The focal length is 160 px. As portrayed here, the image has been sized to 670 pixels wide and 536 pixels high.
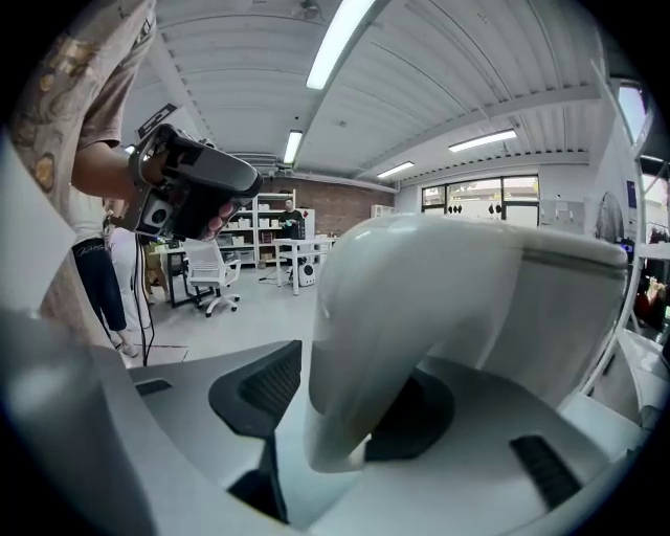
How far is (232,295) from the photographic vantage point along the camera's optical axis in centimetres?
181.0

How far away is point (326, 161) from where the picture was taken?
153.59 inches

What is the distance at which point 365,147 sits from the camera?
10.090 ft

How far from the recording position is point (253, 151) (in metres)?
3.023

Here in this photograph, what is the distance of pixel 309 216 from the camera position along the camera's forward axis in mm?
4292

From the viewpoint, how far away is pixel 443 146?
248.2cm

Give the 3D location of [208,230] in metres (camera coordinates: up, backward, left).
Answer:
(0.037, -0.141, 0.136)

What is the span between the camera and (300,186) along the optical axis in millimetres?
4422

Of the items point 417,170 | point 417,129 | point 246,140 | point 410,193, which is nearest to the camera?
point 417,129

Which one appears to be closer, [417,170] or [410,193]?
[417,170]

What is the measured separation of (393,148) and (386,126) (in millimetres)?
864

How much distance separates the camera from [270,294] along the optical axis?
2191 millimetres

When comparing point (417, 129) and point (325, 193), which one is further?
point (325, 193)

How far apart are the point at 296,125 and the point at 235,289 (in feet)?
10.073

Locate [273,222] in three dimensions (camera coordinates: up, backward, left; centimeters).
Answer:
(113.4, -394.5, 162.5)

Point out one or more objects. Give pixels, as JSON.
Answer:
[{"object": "handle", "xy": [356, 388]}]

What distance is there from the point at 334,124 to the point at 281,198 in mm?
2355

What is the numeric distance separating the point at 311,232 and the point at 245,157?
2597mm
